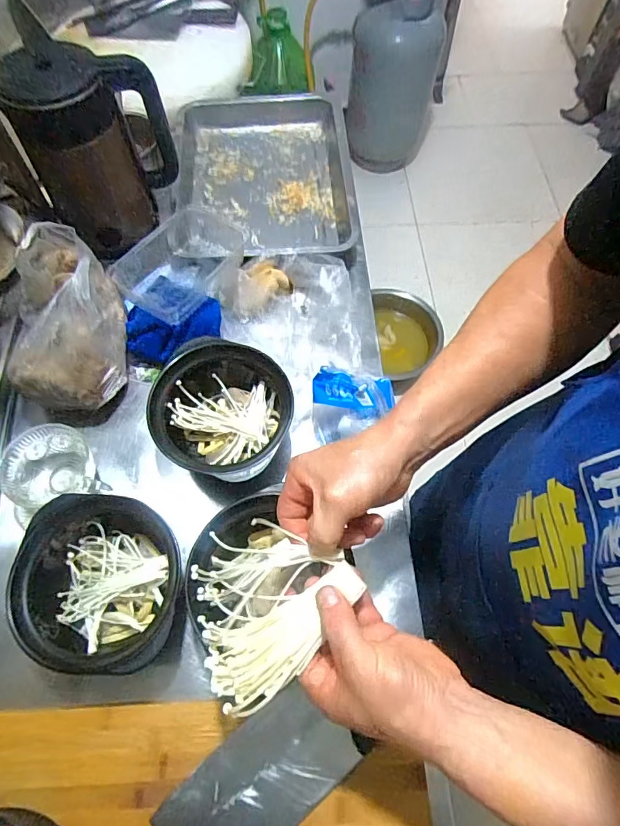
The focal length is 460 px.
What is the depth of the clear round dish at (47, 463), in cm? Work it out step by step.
Opposite edges: (0, 485), (90, 449)
True span ~ 12.0 cm
Span in the image = sqrt((90 - 0)**2 + (485 - 449)**2) = 97 px
Distance from the camera = focal length * true span / span in the image = 460 * 12.0 / 97 = 56.9 cm
